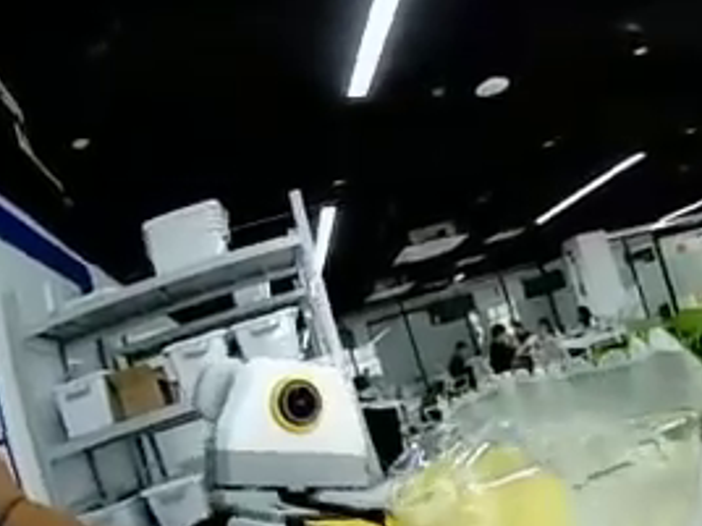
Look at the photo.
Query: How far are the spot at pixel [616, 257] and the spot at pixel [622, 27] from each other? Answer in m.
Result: It comes to 2.94 m.
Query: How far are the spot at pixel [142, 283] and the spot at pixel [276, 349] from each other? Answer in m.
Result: It comes to 0.70 m.
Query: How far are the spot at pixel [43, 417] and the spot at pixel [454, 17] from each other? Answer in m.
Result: It comes to 2.77 m.
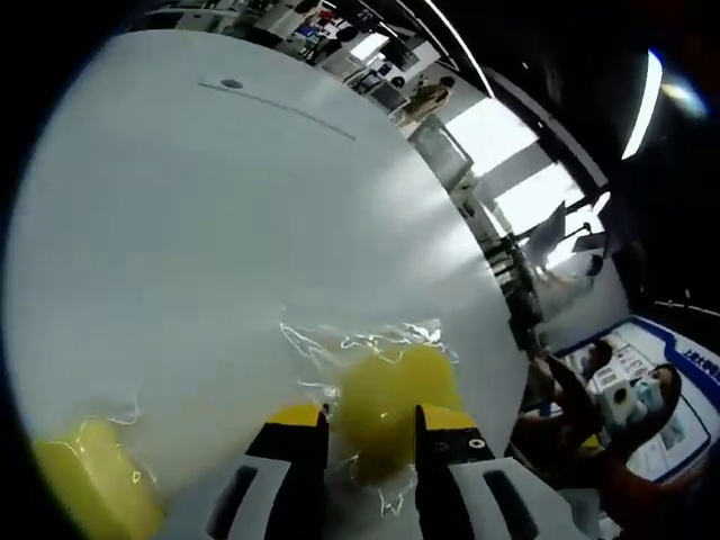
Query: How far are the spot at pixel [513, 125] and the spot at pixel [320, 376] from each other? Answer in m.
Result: It comes to 5.31 m.
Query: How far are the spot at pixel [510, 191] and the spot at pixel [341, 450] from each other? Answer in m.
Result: It comes to 4.65 m.
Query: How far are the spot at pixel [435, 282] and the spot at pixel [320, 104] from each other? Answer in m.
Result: It comes to 0.40 m.
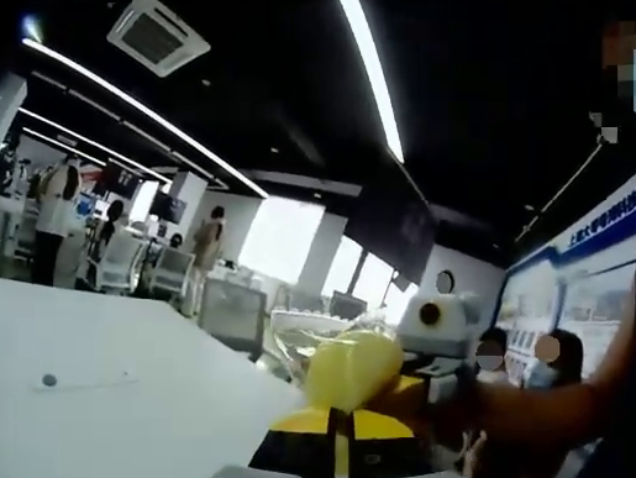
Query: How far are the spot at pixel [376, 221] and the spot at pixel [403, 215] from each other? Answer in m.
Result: It comes to 0.16 m.
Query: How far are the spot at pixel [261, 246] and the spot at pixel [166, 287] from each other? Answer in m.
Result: It comes to 2.90 m.
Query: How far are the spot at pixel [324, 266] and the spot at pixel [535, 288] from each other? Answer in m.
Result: It comes to 3.52 m.
